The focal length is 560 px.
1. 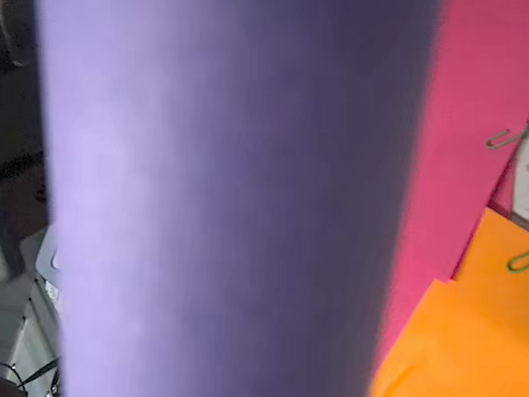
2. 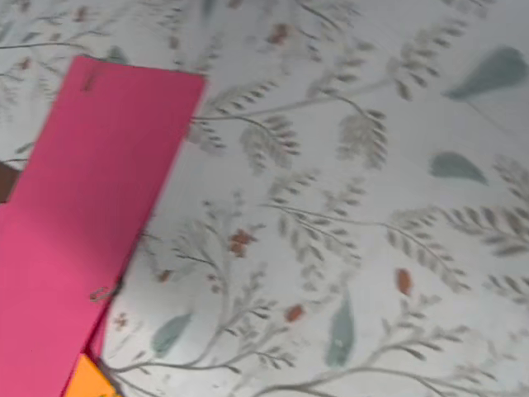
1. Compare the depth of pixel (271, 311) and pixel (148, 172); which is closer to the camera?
pixel (271, 311)
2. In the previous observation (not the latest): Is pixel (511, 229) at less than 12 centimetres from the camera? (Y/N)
N
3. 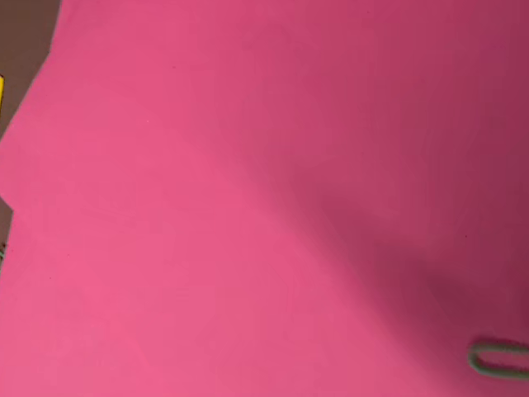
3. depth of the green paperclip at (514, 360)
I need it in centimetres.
roughly 13.0 centimetres
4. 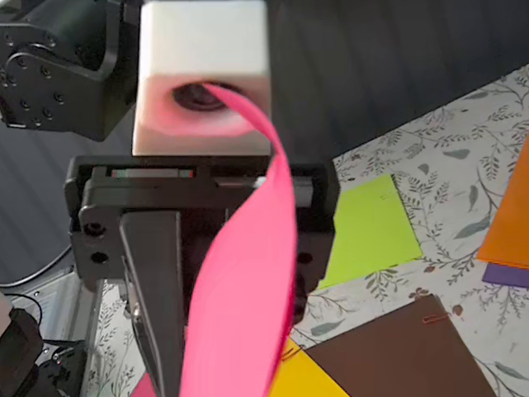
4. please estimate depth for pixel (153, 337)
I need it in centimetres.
roughly 17.8 centimetres
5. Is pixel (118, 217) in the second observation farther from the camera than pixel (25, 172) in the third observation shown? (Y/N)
Y
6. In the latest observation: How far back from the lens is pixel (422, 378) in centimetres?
roughly 47.0 centimetres
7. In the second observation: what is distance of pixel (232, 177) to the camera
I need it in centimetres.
roughly 30.1 centimetres
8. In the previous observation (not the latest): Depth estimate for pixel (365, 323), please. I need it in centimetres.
roughly 13.9 centimetres
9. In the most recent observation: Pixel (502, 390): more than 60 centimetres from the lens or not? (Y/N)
N
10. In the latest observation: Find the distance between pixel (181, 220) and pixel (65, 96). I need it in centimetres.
roughly 13.0 centimetres
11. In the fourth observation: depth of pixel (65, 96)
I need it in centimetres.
roughly 27.4 centimetres
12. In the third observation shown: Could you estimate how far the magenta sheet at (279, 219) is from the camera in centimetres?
roughly 14.4 centimetres
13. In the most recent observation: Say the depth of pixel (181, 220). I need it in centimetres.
roughly 18.3 centimetres
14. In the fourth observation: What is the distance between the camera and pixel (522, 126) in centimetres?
roughly 67.2 centimetres
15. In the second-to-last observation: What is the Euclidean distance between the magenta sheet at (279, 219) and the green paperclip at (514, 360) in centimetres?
roughly 6.0 centimetres
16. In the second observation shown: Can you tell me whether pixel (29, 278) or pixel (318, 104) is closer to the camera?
pixel (318, 104)
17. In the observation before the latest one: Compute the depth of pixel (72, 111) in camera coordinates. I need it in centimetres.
roughly 16.4 centimetres
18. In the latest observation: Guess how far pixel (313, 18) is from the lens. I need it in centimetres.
roughly 75.0 centimetres
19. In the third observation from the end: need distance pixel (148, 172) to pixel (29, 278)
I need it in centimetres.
roughly 11.5 centimetres
